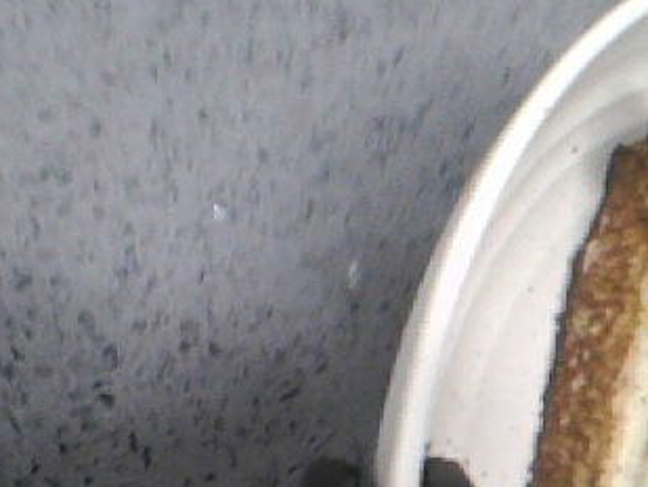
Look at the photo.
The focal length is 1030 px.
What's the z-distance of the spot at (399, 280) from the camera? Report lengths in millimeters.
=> approximately 209 millimeters
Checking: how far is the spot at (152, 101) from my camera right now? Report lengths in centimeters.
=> approximately 19.7 centimeters
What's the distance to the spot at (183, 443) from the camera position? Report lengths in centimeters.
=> approximately 18.1 centimeters
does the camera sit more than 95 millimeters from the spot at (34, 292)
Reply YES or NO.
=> YES
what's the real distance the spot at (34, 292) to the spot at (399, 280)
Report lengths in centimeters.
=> approximately 7.1 centimeters
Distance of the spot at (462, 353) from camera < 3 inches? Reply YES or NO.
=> NO
